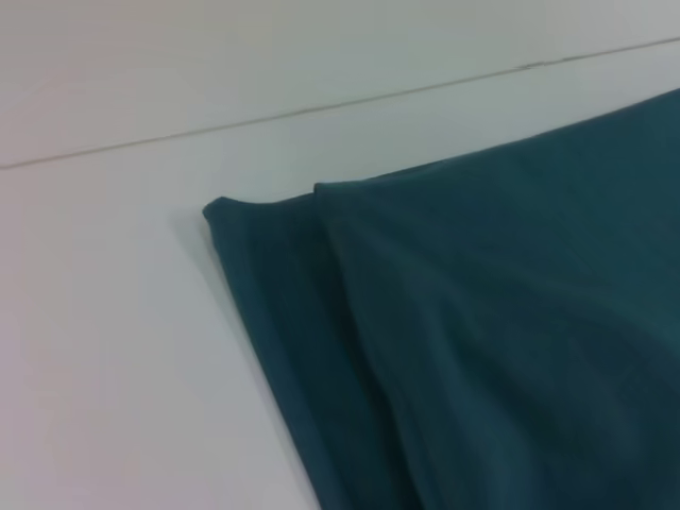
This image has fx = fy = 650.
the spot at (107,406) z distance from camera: 229 mm
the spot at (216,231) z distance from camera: 280 mm
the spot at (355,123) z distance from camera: 335 mm
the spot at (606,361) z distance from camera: 257 mm
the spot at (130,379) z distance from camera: 236 mm
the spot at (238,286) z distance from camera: 264 mm
